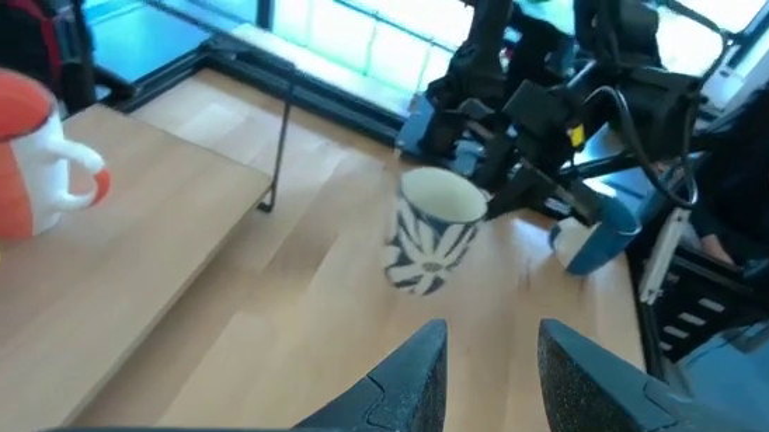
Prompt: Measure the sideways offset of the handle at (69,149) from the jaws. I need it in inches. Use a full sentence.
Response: To line the gripper up with the handle at (69,149), it needs to move 11.0 inches left.

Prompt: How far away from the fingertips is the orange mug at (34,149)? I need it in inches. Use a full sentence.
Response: Measured from the fingertips, the orange mug at (34,149) is 14.2 inches away.

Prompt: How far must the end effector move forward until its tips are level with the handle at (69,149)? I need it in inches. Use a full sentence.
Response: To be level with the handle at (69,149), the gripper must still advance 9.0 inches.

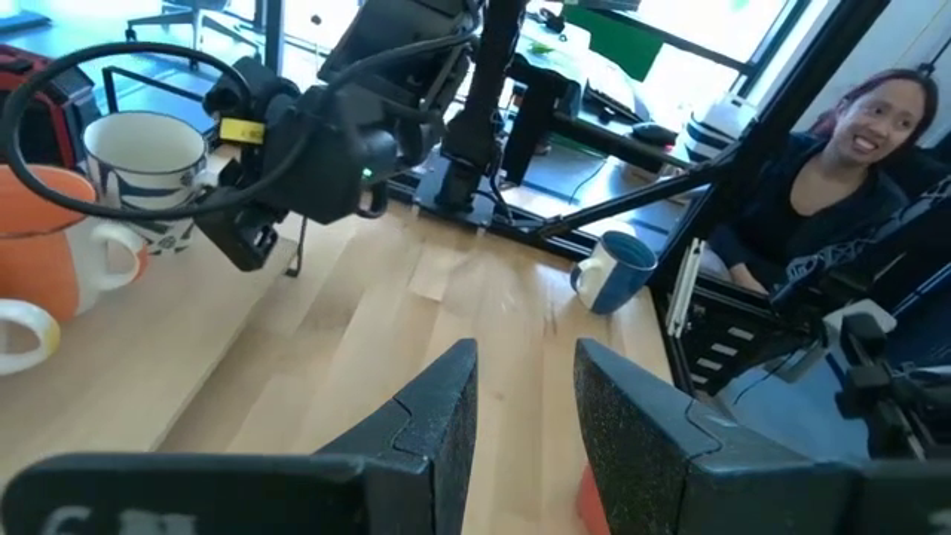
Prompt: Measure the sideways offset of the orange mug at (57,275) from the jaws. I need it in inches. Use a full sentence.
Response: To line the gripper up with the orange mug at (57,275), it needs to move 12.6 inches left.

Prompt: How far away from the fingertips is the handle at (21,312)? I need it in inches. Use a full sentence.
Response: Measured from the fingertips, the handle at (21,312) is 14.0 inches away.

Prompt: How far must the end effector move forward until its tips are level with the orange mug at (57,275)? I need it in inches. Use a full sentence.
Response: To be level with the orange mug at (57,275), the gripper must still advance 9.0 inches.

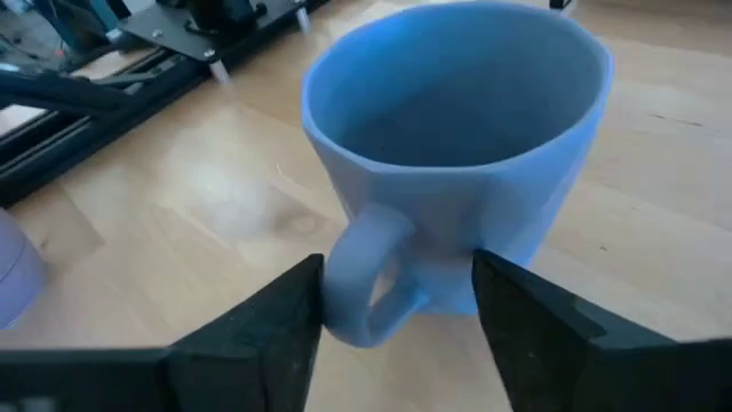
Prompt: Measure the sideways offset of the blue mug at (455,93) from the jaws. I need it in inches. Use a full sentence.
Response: To line the gripper up with the blue mug at (455,93), it needs to move 1.1 inches right.

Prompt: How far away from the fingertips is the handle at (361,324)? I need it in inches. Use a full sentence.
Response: Measured from the fingertips, the handle at (361,324) is 0.8 inches away.

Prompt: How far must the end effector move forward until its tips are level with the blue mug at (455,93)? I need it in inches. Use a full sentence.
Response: To be level with the blue mug at (455,93), the gripper must still advance 2.7 inches.

